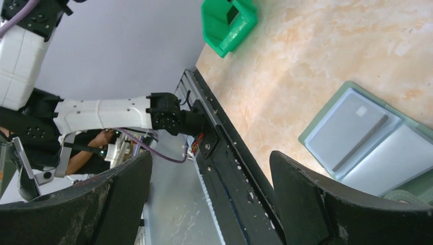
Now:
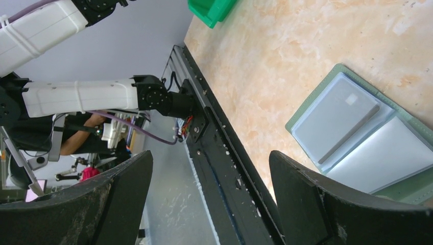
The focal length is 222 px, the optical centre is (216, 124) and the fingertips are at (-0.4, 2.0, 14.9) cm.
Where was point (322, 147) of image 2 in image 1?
[335, 155]
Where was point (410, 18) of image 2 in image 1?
[409, 41]
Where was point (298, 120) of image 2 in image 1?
[311, 132]
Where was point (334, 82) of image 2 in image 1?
[344, 97]
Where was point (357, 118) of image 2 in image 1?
[367, 127]
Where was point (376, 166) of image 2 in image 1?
[388, 169]
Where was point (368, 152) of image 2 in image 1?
[380, 157]
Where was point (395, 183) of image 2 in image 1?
[408, 184]
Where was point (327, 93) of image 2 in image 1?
[338, 106]
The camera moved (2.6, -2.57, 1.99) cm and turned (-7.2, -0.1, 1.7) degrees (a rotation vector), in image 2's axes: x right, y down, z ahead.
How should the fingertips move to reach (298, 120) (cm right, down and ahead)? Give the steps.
In image 1: (311, 132)
Lens distortion: small
With the camera's turn undone = (311, 132) rotated by (7.2, 0.1, -1.7) degrees = (312, 101)
Shift in y = 101 - 120 = -19 px
Pixels from centre = 101 - 124 = -23 px
Depth = (focal length × move down - pixels from centre × move ahead) / shift = (222 × (-2.57) - (-23) × 1.99) / (-19) = (-570.54 - (-45.77)) / (-19) = -524.77 / (-19) = 27.6 cm
Right of the camera = (x - centre x) × depth / focal length = (298 - 216) × 27.6 / 222 = 10.2 cm
Down from the camera = (y - centre y) × depth / focal length = (120 - 124) × 27.6 / 222 = -0.5 cm
Offset = (right, down, depth) - fingertips = (10.2, -0.5, 27.6) - (-0.4, 2.0, 14.9) = (10.6, -2.5, 12.7) cm
Between the fingers? no
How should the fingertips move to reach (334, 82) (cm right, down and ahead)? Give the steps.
In image 1: (344, 97)
Lens distortion: small
With the camera's turn undone = (344, 97) rotated by (7.2, 0.1, -1.7) degrees = (346, 64)
Shift in y = 64 - 82 = -18 px
Pixels from centre = 64 - 124 = -60 px
Depth = (focal length × move down - pixels from centre × move ahead) / shift = (222 × (-2.57) - (-60) × 1.99) / (-18) = (-570.54 - (-119.4)) / (-18) = -451.14 / (-18) = 25.1 cm
Right of the camera = (x - centre x) × depth / focal length = (334 - 216) × 25.1 / 222 = 13.3 cm
Down from the camera = (y - centre y) × depth / focal length = (82 - 124) × 25.1 / 222 = -4.7 cm
Offset = (right, down, depth) - fingertips = (13.3, -4.7, 25.1) - (-0.4, 2.0, 14.9) = (13.7, -6.7, 10.2) cm
Between the fingers? no
